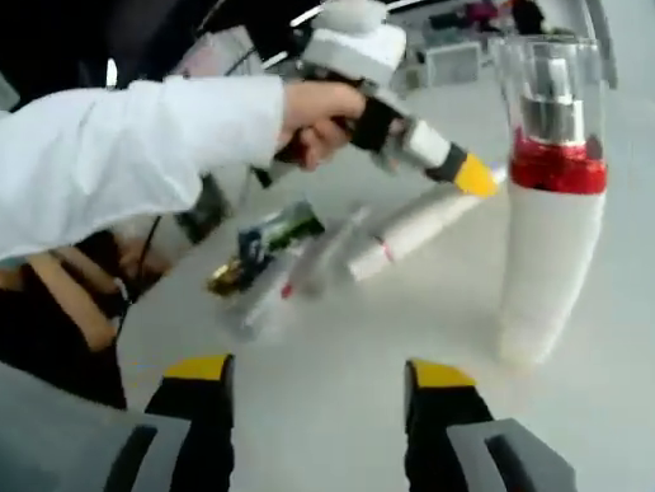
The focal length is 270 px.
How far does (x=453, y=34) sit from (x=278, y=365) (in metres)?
4.023

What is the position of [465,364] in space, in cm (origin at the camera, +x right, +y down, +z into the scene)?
(8.5, 7.4, 14.0)

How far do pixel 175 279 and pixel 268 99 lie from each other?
0.360 meters

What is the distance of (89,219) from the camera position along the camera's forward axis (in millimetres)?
113

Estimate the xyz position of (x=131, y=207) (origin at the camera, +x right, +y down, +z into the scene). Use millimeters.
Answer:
(-120, -22, 132)

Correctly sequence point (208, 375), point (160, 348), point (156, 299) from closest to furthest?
point (208, 375), point (160, 348), point (156, 299)

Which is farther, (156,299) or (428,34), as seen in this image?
(428,34)

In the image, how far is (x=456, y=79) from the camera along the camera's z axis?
1327 millimetres

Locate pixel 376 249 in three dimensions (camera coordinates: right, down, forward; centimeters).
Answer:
(4.0, 0.3, 21.9)

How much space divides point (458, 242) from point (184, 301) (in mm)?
337

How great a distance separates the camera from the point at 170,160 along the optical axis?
0.127 meters

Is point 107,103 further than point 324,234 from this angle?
No

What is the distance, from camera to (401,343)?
0.564 ft

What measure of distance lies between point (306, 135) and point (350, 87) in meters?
0.047

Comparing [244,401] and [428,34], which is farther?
[428,34]

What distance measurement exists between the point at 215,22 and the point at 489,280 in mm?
4462

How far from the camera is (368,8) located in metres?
0.127

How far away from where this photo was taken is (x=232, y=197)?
6.038 feet

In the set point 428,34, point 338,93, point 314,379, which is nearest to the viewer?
point 338,93

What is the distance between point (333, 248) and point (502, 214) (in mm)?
172

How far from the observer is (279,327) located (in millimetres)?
228

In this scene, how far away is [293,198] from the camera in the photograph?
0.447m

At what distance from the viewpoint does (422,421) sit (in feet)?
0.215
